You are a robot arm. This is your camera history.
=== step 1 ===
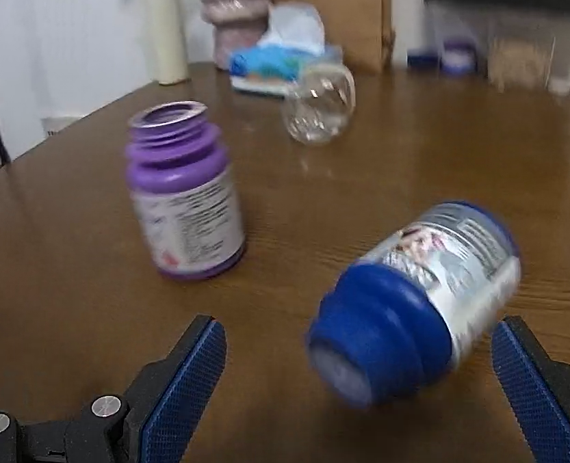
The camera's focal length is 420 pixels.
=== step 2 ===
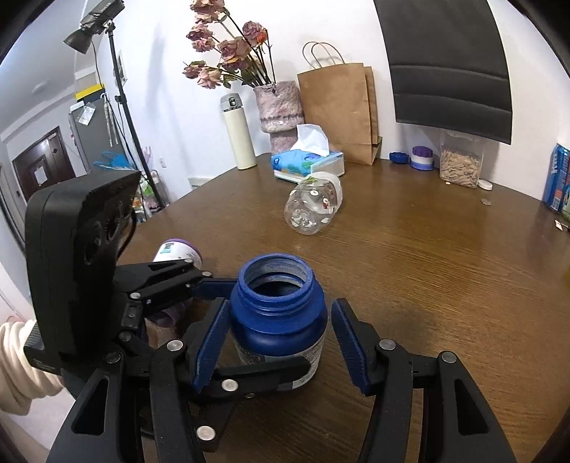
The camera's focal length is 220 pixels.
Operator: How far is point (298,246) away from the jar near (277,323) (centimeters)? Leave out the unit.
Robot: 19.4
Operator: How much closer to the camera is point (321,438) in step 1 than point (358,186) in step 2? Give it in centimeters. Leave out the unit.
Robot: 25.3
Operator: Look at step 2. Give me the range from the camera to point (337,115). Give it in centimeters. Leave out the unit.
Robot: 49.9
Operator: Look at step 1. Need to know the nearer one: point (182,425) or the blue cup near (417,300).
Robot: point (182,425)
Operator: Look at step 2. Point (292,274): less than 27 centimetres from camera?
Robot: yes
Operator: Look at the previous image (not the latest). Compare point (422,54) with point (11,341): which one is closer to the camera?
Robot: point (11,341)
